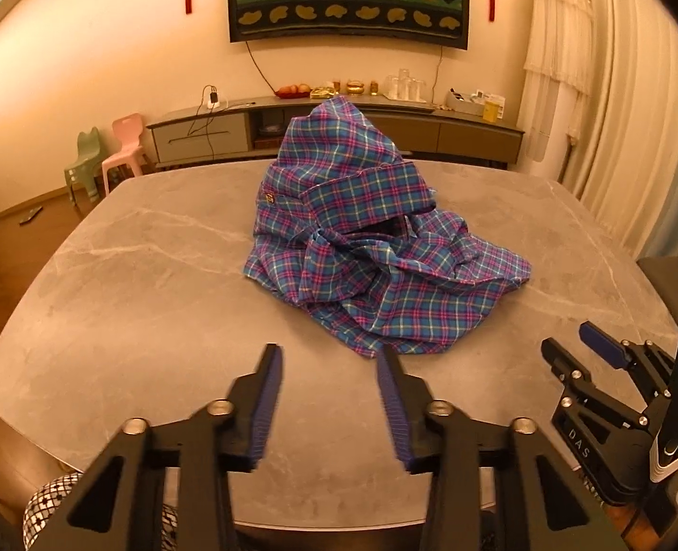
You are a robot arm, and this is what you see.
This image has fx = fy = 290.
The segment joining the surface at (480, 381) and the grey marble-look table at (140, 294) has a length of 47.0 centimetres.
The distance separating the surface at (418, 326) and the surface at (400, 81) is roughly 182.3 centimetres.
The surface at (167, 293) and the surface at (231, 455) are 37.4 centimetres apart.
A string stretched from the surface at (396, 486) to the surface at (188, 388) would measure 23.2 centimetres.
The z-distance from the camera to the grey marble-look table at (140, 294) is 36.7 centimetres.
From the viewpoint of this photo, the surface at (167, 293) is 37.0 centimetres away.
